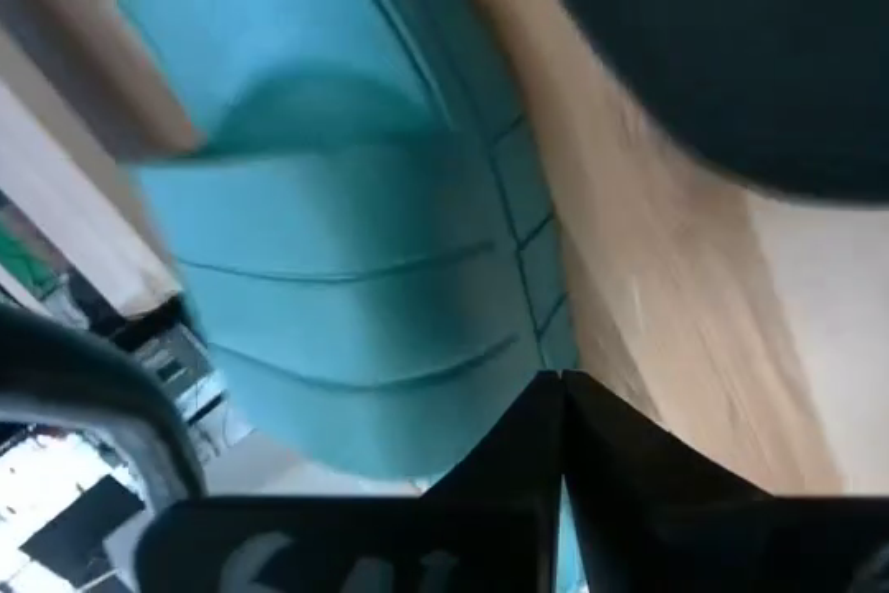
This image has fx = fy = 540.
Input: To set a block down between the mid-table black slide near 840,83 and the teal slide near 344,282 in the image, which side of the mid-table black slide near 840,83 should it go on, right or left?
Output: left
Input: Horizontally speaking, is the mid-table black slide near 840,83 between the teal slide near 344,282 and the left edge of the image?
Output: no
